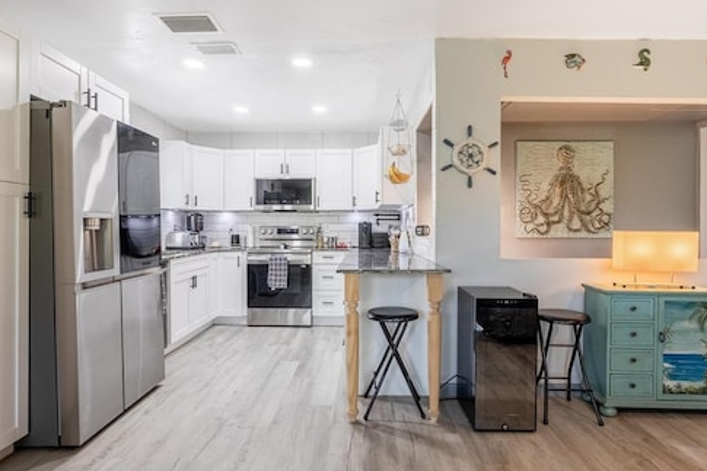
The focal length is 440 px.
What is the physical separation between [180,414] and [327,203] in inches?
127

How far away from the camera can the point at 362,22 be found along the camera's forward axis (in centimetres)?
272

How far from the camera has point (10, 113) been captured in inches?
85.2

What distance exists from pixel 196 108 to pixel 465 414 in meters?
3.99

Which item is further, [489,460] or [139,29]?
[139,29]

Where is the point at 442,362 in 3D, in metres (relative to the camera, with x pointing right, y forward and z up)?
(0.61, 2.96, -0.87)

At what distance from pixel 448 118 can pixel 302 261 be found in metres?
2.71

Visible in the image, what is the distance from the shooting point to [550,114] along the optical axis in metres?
4.17

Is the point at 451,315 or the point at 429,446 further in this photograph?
the point at 451,315

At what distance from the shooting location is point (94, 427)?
242 centimetres

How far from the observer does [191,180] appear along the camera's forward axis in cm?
538

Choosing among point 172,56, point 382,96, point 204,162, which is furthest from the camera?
point 204,162

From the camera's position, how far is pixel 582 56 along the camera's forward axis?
2.94m

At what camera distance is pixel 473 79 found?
2956 mm

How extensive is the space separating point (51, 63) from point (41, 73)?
0.41ft

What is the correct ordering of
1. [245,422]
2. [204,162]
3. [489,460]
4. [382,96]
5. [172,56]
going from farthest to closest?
[204,162] > [382,96] > [172,56] > [245,422] > [489,460]

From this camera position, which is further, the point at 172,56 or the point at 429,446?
the point at 172,56

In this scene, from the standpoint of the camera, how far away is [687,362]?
265 centimetres

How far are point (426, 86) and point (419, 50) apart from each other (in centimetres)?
35

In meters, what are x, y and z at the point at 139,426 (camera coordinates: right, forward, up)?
(-1.25, 2.59, -1.12)

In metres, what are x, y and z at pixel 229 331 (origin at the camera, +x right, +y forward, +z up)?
(-1.37, 4.89, -1.07)

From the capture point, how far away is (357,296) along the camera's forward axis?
2643 mm

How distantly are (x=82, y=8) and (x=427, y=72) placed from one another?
7.48 ft
